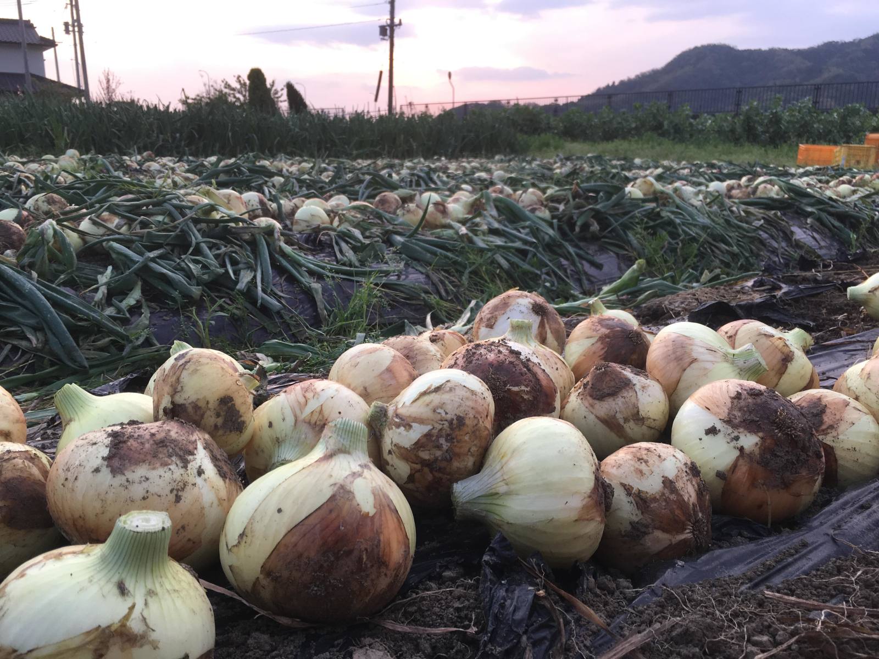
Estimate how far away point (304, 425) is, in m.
0.46
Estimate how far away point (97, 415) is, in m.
0.45
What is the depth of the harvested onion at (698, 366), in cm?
57.5
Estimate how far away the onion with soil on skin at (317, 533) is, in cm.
36.6
